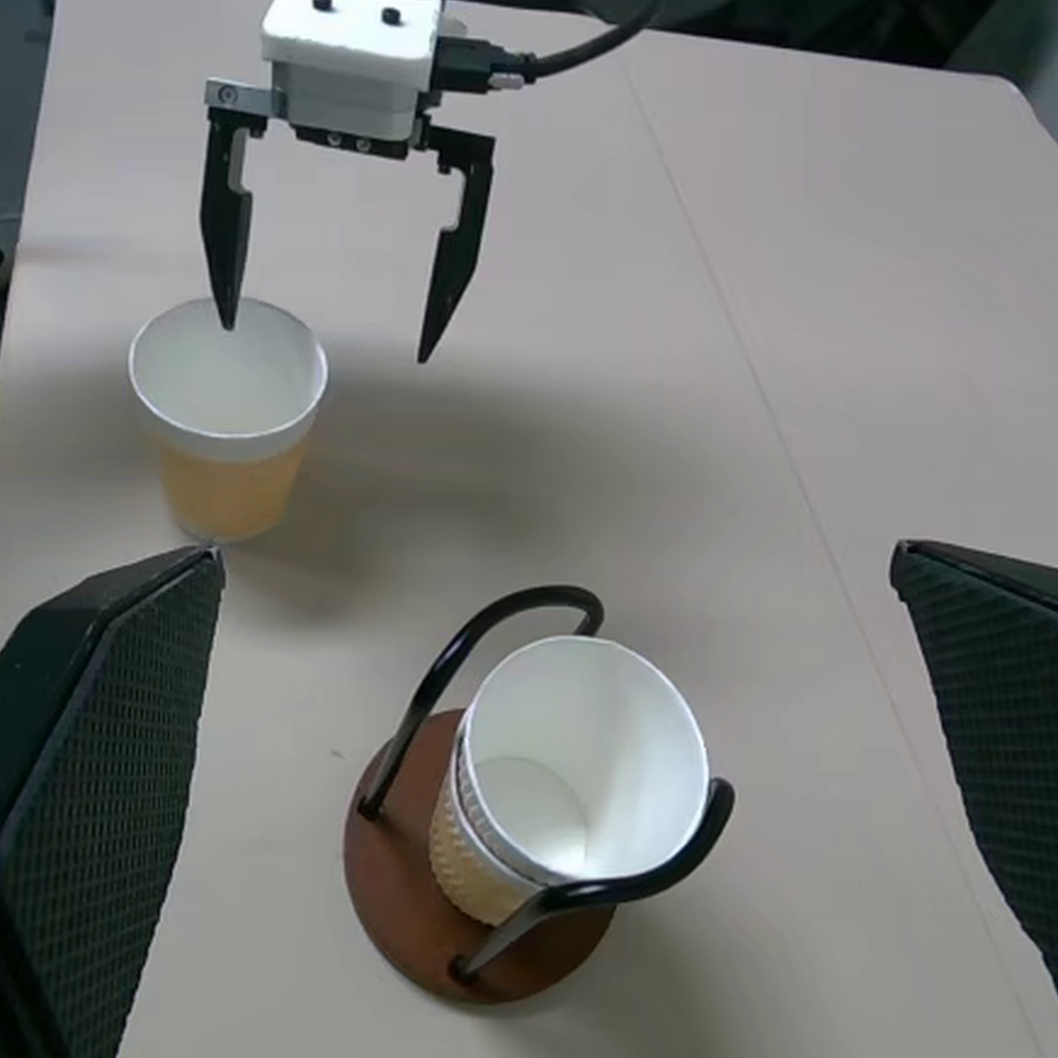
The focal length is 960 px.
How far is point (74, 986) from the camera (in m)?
0.07
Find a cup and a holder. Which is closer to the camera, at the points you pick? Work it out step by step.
Cup: pixel (224, 396), depth ≈ 38.7 cm
Holder: pixel (462, 959), depth ≈ 31.2 cm
Compare the depths: 31.2 < 38.7
Closer: holder
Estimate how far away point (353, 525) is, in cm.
42.5
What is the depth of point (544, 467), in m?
0.47
